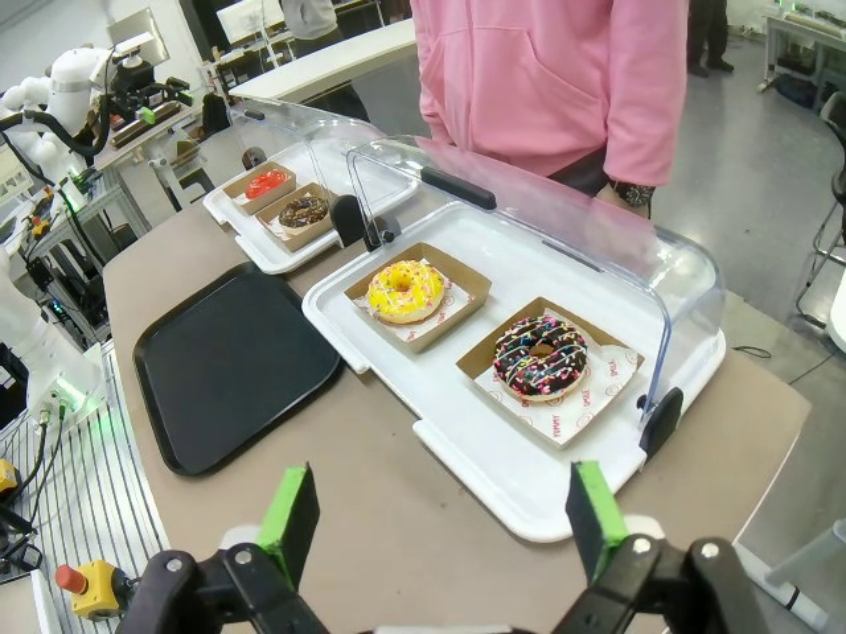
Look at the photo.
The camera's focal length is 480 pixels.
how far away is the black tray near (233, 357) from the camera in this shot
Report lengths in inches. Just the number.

24.0

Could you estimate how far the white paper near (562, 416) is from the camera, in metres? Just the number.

0.432

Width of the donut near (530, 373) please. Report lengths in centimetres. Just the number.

9.0

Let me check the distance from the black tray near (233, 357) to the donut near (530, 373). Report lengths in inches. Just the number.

15.6

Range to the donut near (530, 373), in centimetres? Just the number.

43.9

